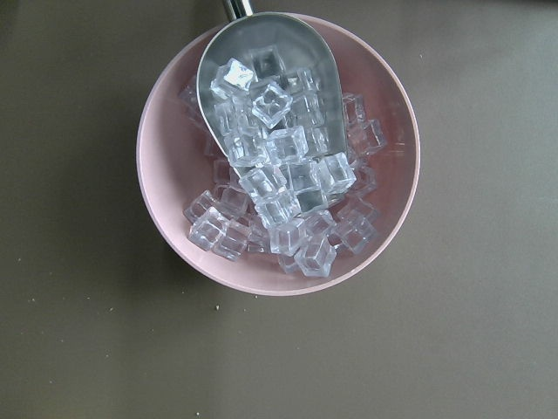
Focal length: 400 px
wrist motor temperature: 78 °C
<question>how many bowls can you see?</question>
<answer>there's one bowl.</answer>
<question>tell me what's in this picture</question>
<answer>a pink bowl full of clear, ice-like cubes sits on a dull grey-brown surface, with a metal scoop holding some of the cubes.</answer>
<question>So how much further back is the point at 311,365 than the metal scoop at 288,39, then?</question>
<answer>96 mm</answer>
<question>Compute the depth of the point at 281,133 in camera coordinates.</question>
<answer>285 mm</answer>
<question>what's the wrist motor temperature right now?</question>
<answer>the wrist motor is at 78 °C.</answer>
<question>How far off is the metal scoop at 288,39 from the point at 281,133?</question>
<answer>64 mm</answer>
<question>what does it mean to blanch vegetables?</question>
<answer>boil them briefly, then chill in ice water</answer>
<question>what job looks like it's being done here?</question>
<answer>it looks like clear cubes are being scooped from a bowl.</answer>
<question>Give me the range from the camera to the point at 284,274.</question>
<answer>312 mm</answer>
